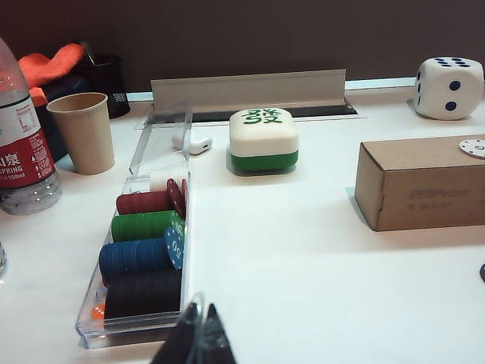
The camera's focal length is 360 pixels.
<question>In the direction the gripper is pointing, how far off is the rectangular box at (x=416, y=183)? Roughly is fine.</question>
<answer>About 221 millimetres</answer>
<question>quick check: the rectangular box at (x=416, y=183) left or right of the tool tip</question>
<answer>Right</answer>
